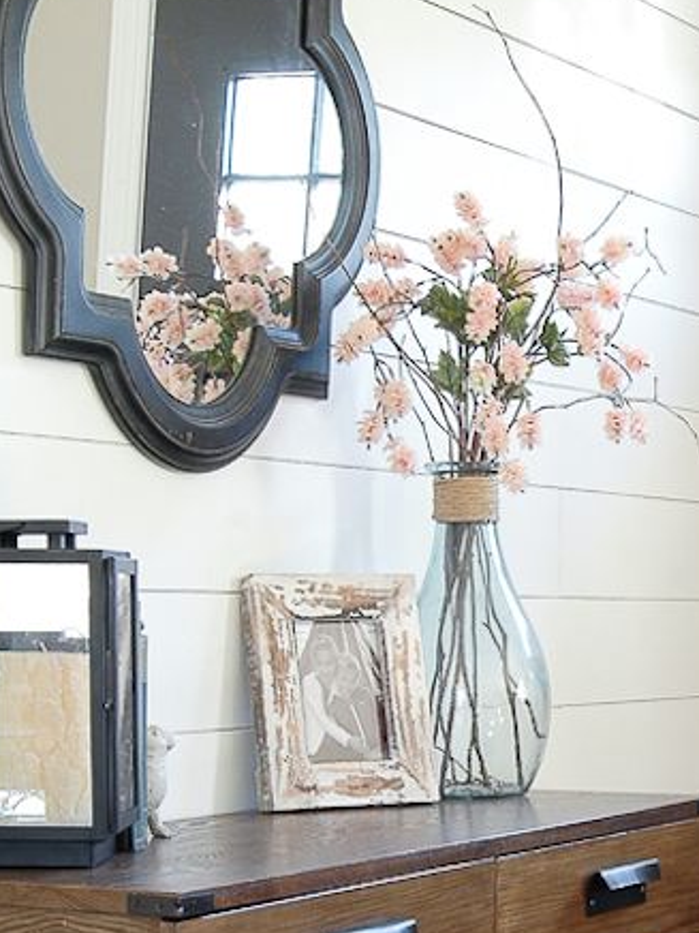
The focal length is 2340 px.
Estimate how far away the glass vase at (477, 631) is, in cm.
278.7
